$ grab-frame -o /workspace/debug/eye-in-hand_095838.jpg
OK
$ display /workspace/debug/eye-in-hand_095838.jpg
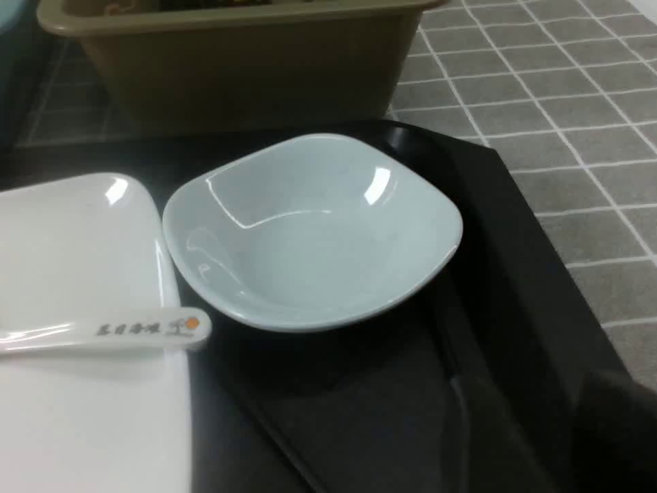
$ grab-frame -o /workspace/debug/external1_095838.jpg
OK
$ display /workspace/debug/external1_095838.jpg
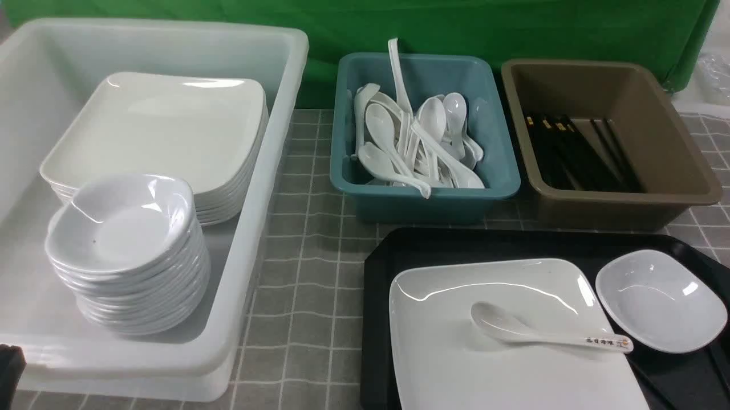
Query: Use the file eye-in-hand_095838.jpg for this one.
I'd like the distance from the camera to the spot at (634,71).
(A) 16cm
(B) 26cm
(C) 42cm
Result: (C)
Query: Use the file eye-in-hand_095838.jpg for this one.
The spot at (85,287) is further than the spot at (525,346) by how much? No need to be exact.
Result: 6cm.
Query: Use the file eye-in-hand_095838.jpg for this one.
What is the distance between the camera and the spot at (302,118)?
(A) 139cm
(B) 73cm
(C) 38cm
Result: (C)
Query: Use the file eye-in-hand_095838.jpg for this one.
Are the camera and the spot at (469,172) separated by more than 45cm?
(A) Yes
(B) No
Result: (B)
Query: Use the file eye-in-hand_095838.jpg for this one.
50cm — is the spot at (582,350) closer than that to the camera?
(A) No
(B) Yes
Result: (B)
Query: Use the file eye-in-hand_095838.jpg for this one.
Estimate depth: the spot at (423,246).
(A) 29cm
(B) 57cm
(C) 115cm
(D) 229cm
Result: (A)
